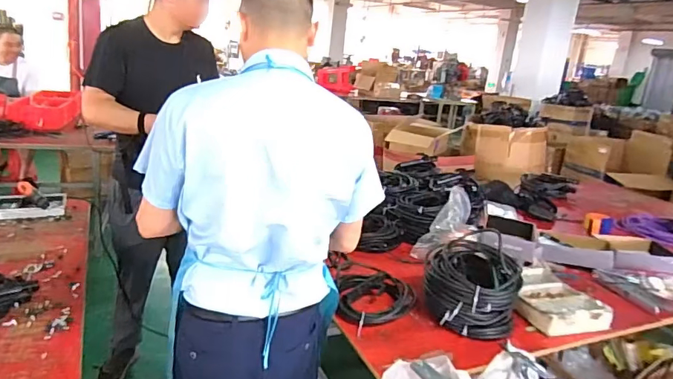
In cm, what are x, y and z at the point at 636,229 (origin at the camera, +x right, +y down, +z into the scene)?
(141.7, 17.9, 229.8)

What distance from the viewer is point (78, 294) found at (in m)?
1.148

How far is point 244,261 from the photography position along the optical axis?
0.911 m

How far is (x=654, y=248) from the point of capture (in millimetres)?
1887

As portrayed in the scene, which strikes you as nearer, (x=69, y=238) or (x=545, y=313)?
(x=545, y=313)

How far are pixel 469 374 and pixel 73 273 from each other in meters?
1.060

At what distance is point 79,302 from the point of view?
3.704 ft

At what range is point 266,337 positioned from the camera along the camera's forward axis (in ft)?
3.130

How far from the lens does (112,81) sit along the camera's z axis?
1.427 m

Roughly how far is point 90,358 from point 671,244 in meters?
2.576

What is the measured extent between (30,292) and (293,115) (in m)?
0.849

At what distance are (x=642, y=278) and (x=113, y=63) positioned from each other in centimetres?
188.4

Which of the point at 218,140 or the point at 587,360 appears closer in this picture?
the point at 218,140

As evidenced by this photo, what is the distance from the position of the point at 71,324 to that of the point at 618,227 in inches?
83.48

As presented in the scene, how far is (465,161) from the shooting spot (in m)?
2.666

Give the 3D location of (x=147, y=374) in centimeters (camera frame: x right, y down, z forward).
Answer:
(-79.1, 76.3, 188.9)

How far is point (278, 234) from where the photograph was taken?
2.881ft

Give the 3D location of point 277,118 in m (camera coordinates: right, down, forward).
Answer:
(-0.109, -0.130, 0.808)

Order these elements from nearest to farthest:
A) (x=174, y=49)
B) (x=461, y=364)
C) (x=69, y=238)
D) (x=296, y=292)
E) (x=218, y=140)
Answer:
(x=218, y=140) < (x=296, y=292) < (x=461, y=364) < (x=69, y=238) < (x=174, y=49)

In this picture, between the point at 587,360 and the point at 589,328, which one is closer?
the point at 589,328

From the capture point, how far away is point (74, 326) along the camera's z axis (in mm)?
1042

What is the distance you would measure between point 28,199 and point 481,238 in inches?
62.40

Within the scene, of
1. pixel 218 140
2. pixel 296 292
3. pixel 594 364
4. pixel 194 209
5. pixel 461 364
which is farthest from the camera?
pixel 594 364
